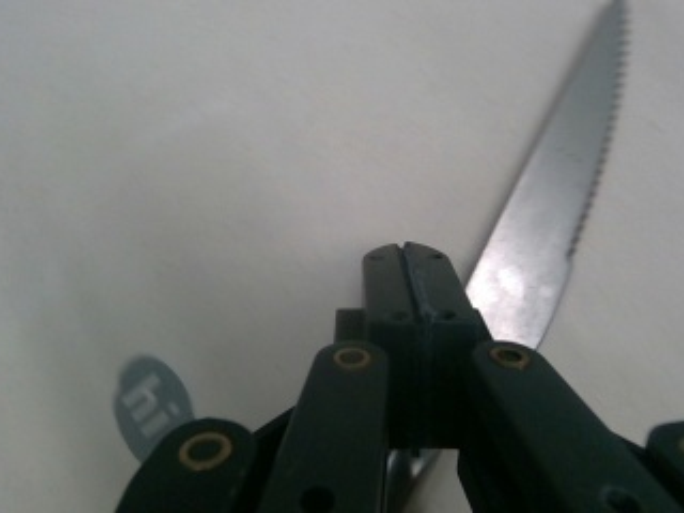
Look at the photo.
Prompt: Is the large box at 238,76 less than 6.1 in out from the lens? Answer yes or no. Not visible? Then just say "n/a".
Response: n/a

Prompt: Where in the image can you see the steel knife? Not visible? Then just say "n/a".
Response: 535,242

